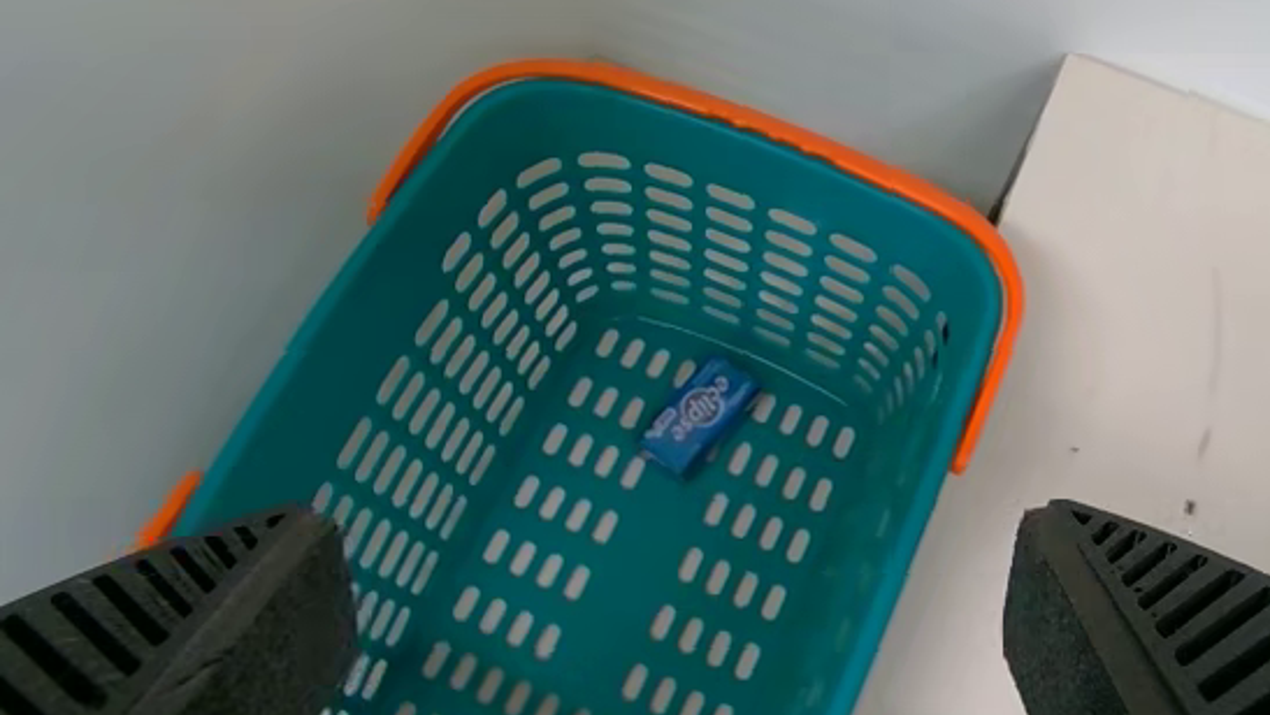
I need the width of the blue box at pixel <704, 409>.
approximately 4.0 cm
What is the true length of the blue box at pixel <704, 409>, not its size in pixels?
approximately 7.6 cm
